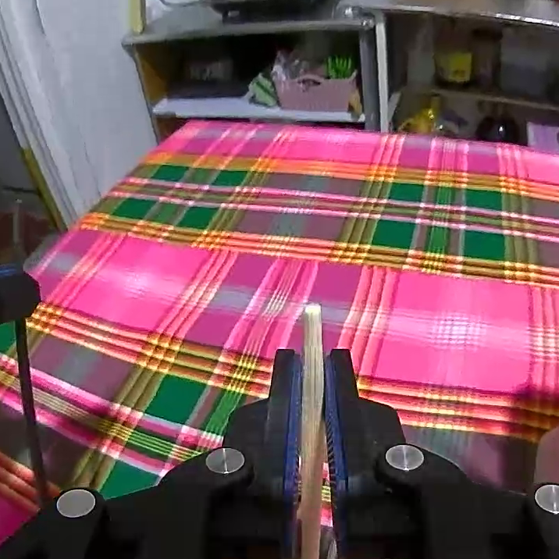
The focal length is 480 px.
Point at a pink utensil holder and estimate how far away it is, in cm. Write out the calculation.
Location: (311, 93)
Edges: (277, 94), (354, 92)
Size in the image = sqrt((354 - 277)^2 + (94 - 92)^2) = 77 px
Actual size ≈ 21.0 cm
Depth = focal length * actual size / size in the image = 480 * 21.0 / 77 = 130.9 cm
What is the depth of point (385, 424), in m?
0.093
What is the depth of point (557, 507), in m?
0.063
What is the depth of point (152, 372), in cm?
33.8
